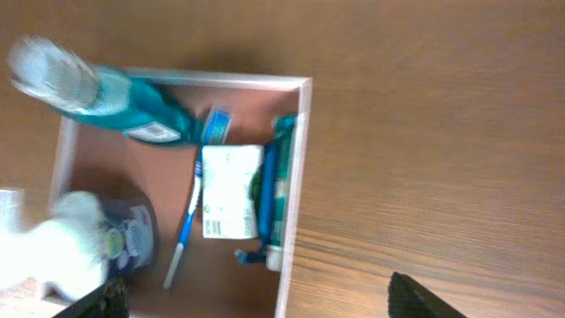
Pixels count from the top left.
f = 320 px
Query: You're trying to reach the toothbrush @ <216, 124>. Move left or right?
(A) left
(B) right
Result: (A)
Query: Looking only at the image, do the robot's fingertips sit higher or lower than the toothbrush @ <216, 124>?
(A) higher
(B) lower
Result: (B)
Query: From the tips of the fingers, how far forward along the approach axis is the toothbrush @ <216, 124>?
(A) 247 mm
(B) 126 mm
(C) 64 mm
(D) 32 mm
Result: (A)
